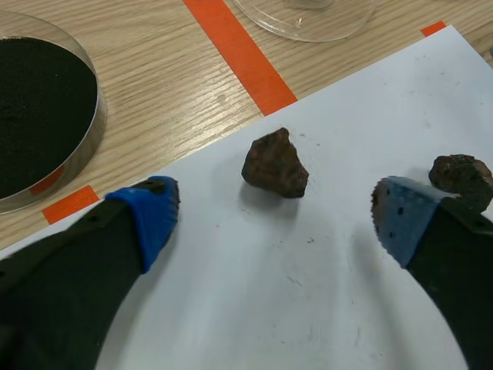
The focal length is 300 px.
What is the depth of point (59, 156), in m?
0.119
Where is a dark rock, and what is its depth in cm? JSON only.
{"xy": [273, 167], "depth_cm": 11.5}
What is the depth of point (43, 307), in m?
0.062
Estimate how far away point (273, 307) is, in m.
0.115
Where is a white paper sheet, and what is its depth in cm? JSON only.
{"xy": [263, 281], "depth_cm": 11.8}
